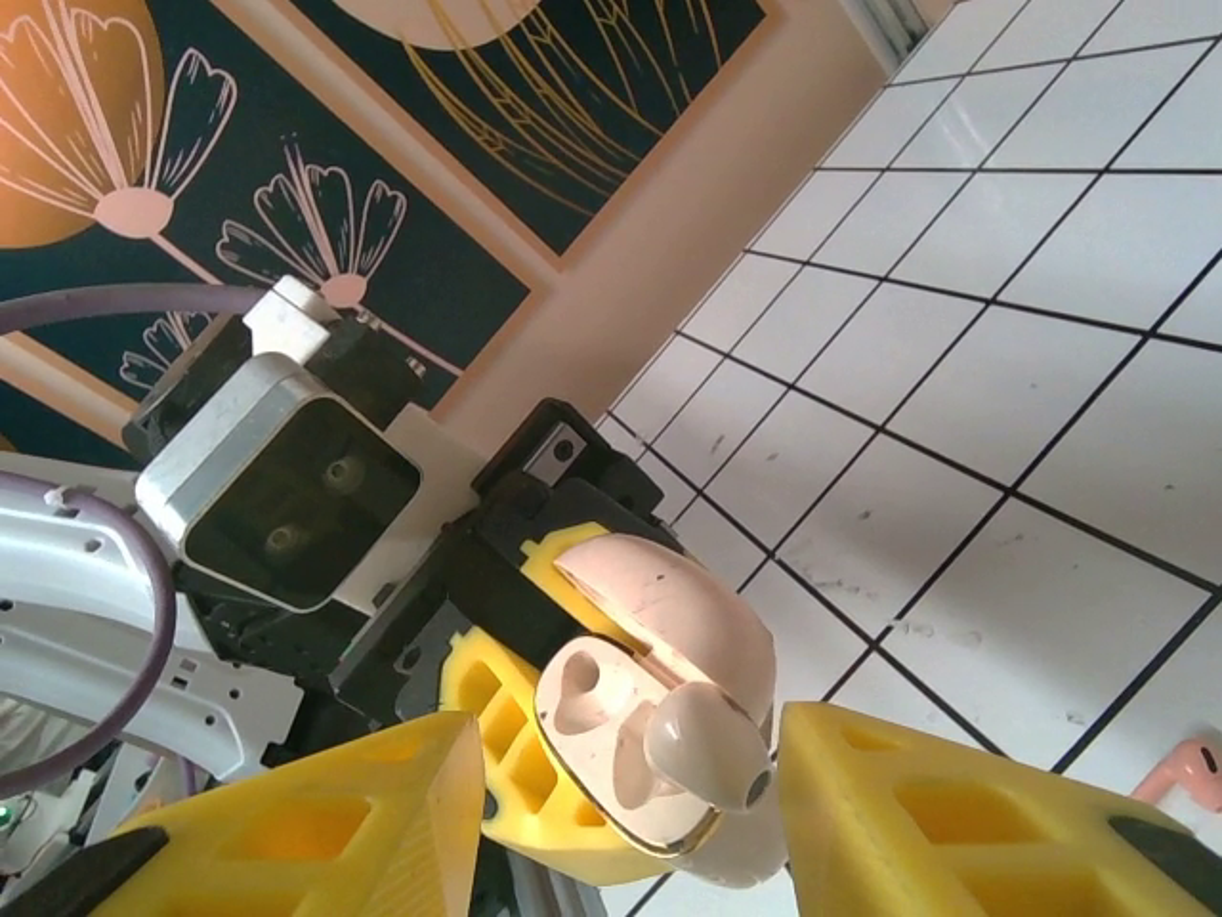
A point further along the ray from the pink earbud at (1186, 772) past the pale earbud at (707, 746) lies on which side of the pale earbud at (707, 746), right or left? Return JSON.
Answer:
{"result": "left"}
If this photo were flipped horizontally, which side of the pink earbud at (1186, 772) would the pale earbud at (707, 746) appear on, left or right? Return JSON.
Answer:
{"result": "right"}
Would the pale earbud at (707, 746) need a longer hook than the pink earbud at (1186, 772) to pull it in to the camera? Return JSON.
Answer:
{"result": "no"}
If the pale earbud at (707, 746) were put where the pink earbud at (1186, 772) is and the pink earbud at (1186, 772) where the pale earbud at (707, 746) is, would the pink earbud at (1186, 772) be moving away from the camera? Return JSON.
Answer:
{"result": "no"}
